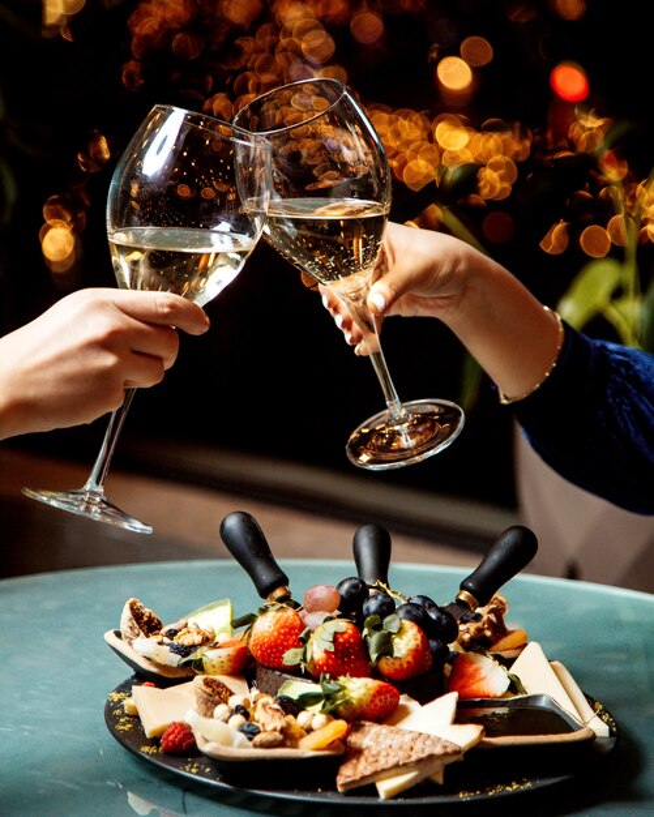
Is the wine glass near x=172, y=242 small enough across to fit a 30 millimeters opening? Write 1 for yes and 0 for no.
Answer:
0
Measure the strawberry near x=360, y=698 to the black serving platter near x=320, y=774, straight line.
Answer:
Around 48 millimeters
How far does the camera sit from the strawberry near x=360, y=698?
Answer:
Around 908 millimeters
